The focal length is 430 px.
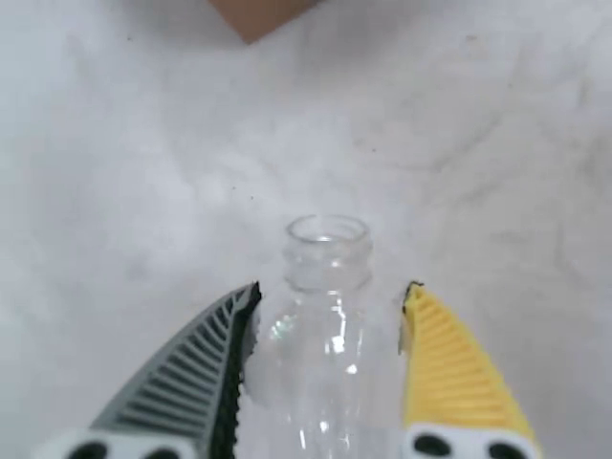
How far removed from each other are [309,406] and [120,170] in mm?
112

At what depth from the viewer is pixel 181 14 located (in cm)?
16.3

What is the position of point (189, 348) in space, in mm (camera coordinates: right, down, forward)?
(-27, 28, 101)

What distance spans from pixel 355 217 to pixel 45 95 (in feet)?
0.435

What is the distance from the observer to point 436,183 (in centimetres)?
14.8

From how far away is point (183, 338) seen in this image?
0.105 m

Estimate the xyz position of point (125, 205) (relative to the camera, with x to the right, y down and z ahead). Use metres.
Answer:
(-0.070, -0.010, 0.166)

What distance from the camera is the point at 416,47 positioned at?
0.149 meters

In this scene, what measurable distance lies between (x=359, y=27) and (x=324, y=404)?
131 millimetres

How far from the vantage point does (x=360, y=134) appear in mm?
152

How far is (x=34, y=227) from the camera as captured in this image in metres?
0.173

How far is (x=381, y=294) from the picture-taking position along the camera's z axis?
148 millimetres

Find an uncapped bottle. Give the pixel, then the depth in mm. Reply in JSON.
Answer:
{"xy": [329, 253], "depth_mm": 150}

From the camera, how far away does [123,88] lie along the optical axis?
0.547ft

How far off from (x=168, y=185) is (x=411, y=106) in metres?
0.093
